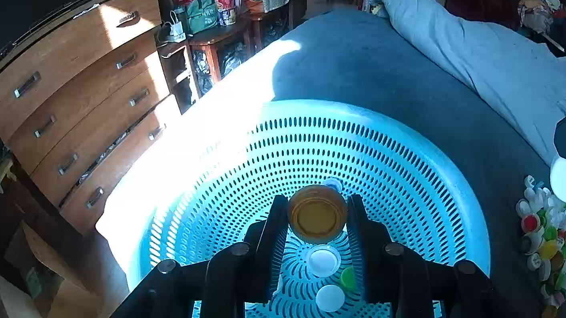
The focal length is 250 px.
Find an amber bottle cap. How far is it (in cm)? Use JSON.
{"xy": [316, 214], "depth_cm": 10.9}
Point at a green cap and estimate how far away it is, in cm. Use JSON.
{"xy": [348, 278], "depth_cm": 23.6}
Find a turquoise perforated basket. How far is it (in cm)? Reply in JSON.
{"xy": [446, 191], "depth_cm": 23.6}
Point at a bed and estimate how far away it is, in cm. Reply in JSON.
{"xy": [394, 71], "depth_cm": 66.1}
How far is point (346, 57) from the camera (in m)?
0.702
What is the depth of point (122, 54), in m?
0.683
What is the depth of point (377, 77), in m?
0.623
